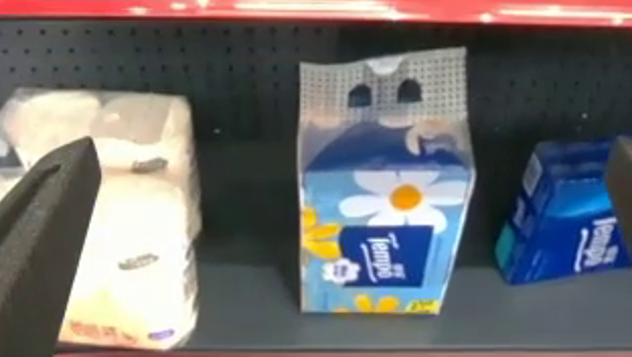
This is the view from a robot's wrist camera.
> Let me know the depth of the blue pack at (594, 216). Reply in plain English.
In camera coordinates, the blue pack at (594, 216) has a depth of 609 millimeters.
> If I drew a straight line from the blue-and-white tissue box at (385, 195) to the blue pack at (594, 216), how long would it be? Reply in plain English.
The Euclidean distance from the blue-and-white tissue box at (385, 195) to the blue pack at (594, 216) measures 213 millimeters.
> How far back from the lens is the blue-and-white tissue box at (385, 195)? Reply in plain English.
The distance from the camera to the blue-and-white tissue box at (385, 195) is 525 millimeters.
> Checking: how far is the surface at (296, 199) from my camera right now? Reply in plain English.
The distance from the camera to the surface at (296, 199) is 742 millimeters.
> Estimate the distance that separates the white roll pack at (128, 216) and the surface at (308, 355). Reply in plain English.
The Euclidean distance from the white roll pack at (128, 216) to the surface at (308, 355) measures 216 millimeters.
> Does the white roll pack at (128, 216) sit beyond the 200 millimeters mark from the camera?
yep
